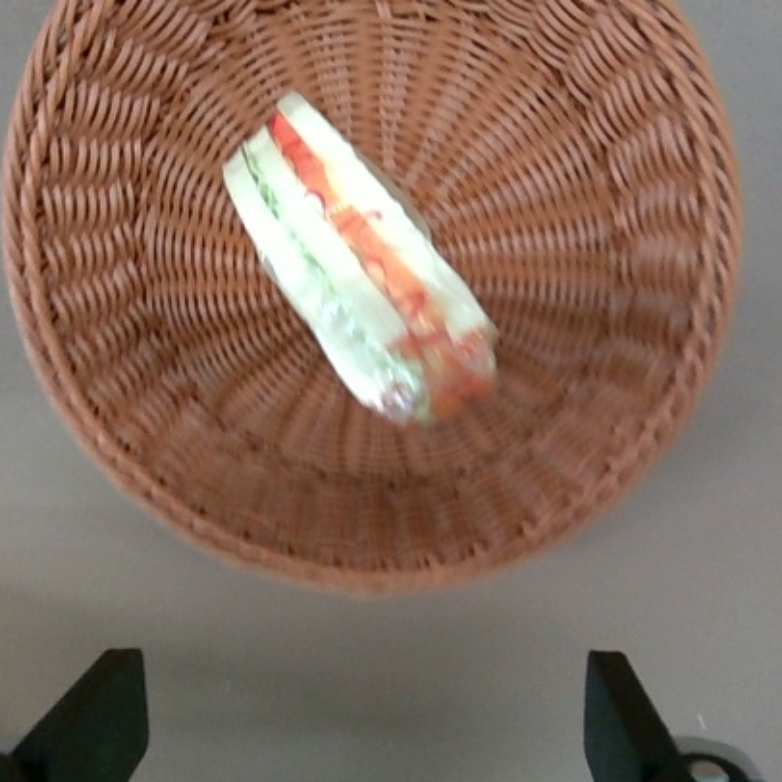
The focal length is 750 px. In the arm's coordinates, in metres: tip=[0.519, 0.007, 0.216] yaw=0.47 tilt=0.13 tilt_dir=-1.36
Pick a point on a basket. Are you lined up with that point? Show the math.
Basket: pixel (530, 93)
Going straight down, the gripper lands at: (413, 403)
Error right in the image ~ 0.053 m
Error up in the image ~ 0.139 m
Image right, in the arm's axes = (cos(yaw), sin(yaw)) = (cos(0.47), sin(0.47)) = (0.892, 0.453)
Image up, in the arm's axes = (-sin(yaw), cos(yaw)) = (-0.453, 0.892)
Move = error right * image right + error up * image up = 0.053 * (0.892, 0.453) + 0.139 * (-0.453, 0.892) = (-0.016, 0.148) m
Target = tip + move = (0.519, 0.007) + (-0.016, 0.148) = (0.503, 0.155) m
Length of the move = sqrt((-0.016)**2 + 0.148**2) = 0.149 m
Lined up (within 0.02 m)? 0.149 >= 0.02, so no
